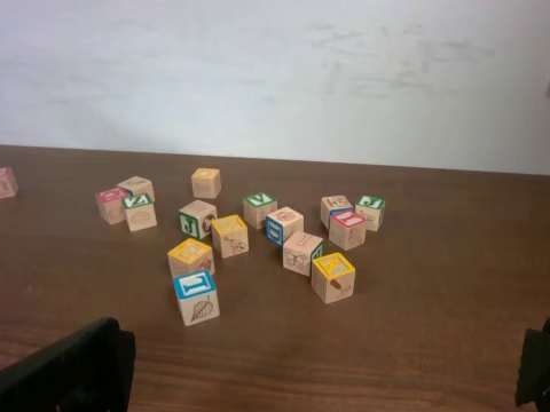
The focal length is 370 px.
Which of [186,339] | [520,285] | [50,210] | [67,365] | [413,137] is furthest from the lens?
[413,137]

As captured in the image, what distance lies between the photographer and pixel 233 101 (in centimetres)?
59.1

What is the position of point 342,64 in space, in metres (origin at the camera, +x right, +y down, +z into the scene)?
(0.100, -0.209, 0.541)

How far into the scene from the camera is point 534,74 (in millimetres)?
507

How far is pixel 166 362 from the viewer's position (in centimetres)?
28.8

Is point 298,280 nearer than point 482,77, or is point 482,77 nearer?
point 298,280

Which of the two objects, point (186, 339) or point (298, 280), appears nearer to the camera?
point (186, 339)

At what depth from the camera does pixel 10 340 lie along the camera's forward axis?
312mm

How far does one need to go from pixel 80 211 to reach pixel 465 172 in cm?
56.8

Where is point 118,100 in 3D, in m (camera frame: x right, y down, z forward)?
(-0.248, -0.170, 0.616)

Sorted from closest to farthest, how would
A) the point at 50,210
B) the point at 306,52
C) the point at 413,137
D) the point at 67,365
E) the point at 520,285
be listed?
the point at 67,365 < the point at 520,285 < the point at 50,210 < the point at 306,52 < the point at 413,137

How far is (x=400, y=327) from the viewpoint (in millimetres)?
309

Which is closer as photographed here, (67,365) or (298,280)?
(67,365)

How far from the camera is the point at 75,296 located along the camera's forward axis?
0.354 meters

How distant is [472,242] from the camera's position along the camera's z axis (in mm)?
414

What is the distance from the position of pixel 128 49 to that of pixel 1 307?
0.396 metres

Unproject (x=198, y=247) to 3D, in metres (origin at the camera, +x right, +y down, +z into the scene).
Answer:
(-0.072, 0.040, 0.363)

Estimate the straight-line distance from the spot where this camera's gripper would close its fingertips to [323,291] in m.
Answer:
0.245

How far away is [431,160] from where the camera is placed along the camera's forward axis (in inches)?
23.38

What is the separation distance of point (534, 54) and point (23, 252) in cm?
69.1

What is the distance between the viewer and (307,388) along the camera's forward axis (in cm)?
26.5

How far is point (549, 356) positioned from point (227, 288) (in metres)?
0.304

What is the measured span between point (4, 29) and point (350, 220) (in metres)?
0.587

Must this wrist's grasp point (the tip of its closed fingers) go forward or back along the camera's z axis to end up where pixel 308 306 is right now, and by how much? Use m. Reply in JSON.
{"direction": "forward", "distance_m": 0.240}

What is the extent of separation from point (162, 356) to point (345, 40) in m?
0.461

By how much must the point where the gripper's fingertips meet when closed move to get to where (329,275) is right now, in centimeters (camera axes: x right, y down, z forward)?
(4.0, 2.6, 23.1)

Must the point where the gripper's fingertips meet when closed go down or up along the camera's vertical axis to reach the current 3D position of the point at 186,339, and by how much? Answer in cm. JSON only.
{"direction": "down", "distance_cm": 7.3}
